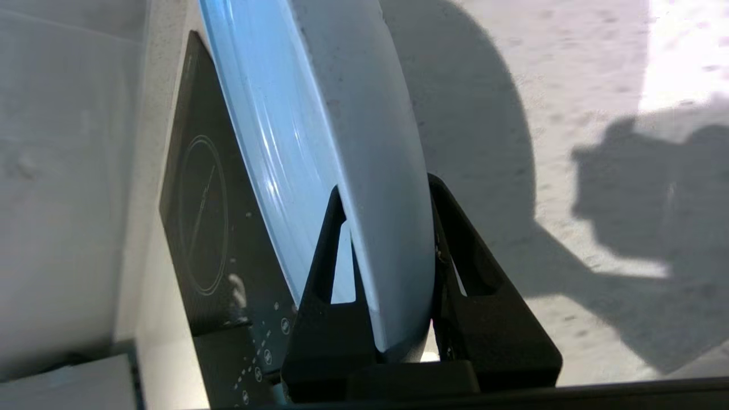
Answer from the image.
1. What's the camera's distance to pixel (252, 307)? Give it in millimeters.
337 mm
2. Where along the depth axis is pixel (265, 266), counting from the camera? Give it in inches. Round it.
12 in
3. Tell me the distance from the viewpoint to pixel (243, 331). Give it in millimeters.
354 mm
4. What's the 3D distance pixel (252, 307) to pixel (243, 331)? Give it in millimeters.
35 mm
